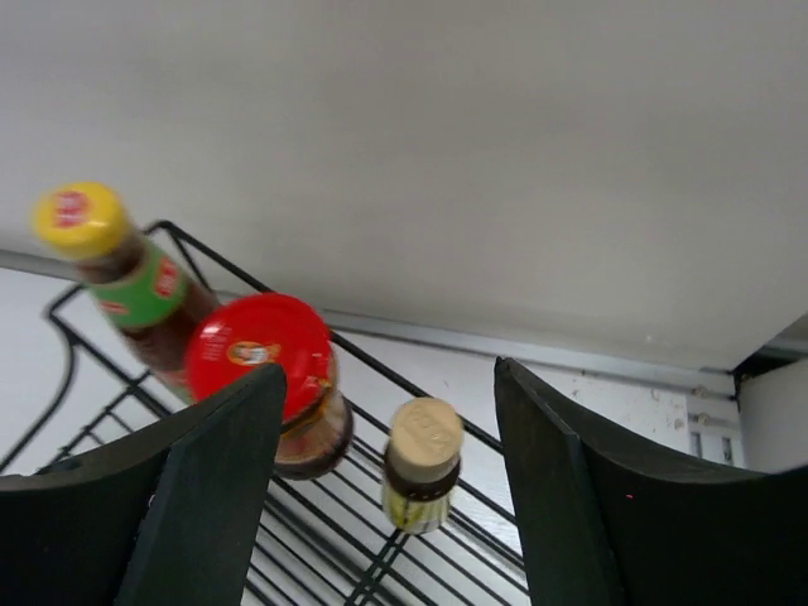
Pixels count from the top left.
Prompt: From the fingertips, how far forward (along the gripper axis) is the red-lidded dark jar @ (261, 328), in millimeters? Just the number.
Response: 59

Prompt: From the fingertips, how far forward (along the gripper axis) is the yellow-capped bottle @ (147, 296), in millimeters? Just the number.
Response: 70

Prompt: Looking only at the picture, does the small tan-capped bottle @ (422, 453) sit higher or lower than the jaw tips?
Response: lower

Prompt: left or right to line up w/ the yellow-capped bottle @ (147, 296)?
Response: left

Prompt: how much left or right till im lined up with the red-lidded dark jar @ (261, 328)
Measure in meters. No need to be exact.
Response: left: 0.06

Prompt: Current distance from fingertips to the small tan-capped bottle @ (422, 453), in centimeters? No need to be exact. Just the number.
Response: 5

